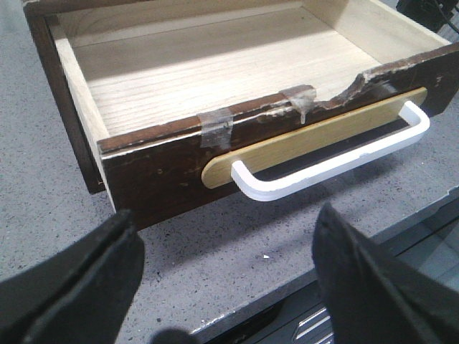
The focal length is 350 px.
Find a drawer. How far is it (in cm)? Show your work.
Position in the image: (168, 87)
Edges: (61, 113), (437, 113)
Apparent size = 437 - 61 = 376 px
Actual size ~ 34.1 cm
Depth = focal length * actual size / apparent size = 350 * 34.1 / 376 = 31.7 cm
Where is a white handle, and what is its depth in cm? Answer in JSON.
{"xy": [260, 190], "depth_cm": 21.6}
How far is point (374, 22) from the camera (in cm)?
38.1
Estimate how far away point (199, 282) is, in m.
0.326
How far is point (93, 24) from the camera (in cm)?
36.3
